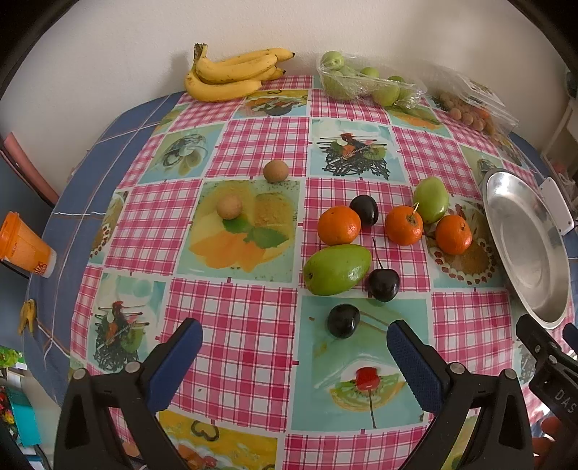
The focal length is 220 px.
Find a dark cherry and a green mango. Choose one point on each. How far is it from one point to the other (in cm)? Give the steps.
Dark cherry: at (344, 317), depth ≈ 15.4 cm
Green mango: at (336, 268), depth ≈ 15.8 cm
Gap in the image plane ≈ 3.6 cm
Depth gap = 15.8 - 15.4 = 0.4 cm
Straight-line distance = sqrt(gap in the image plane^2 + depth gap^2) = sqrt(3.6^2 + 0.4^2) = 3.6 cm
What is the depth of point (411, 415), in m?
0.130
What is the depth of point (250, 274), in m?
0.193
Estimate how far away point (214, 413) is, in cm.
14.2
